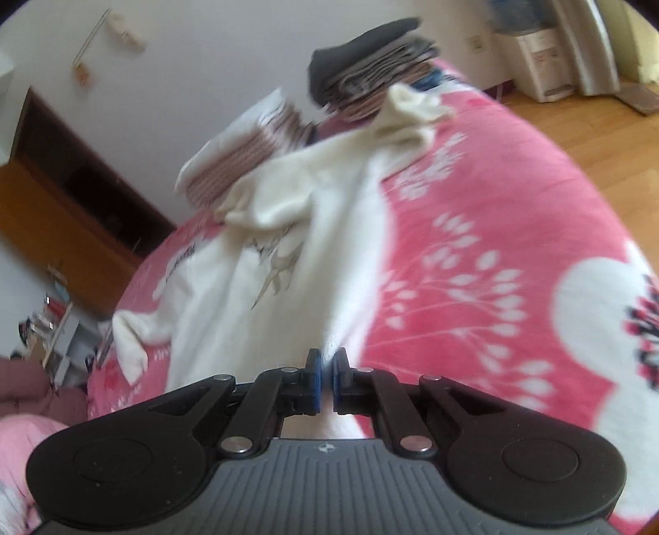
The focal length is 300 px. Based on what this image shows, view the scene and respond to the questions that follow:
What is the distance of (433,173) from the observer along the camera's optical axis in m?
0.338

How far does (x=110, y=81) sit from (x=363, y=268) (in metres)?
1.896

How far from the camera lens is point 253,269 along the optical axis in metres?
0.447

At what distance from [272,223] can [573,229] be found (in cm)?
39.4

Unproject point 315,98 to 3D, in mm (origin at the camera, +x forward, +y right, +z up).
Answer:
(537, -23, 368)

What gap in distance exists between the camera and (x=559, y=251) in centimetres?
19.2

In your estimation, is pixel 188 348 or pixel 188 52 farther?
pixel 188 52

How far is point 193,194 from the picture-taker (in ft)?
2.141

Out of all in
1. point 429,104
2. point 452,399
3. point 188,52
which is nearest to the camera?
point 452,399

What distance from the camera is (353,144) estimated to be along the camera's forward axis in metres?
0.450

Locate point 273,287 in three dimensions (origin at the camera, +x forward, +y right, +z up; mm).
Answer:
(394, -69, -7)

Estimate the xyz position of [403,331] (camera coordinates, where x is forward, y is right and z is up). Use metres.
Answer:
(0.249, 0.064, -0.041)

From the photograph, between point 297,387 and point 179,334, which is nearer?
point 297,387

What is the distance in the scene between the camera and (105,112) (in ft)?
4.212

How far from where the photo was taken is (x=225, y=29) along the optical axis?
1027 mm

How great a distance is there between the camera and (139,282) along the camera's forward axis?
3.312 feet

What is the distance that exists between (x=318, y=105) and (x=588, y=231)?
0.535 meters

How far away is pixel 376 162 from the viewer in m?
0.391

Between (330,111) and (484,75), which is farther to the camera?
(484,75)

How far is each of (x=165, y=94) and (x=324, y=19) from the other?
35.99 inches

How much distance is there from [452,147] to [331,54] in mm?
372

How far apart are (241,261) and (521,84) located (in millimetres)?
1566

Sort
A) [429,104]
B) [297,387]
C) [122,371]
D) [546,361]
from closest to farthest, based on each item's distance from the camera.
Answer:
[297,387] < [546,361] < [429,104] < [122,371]
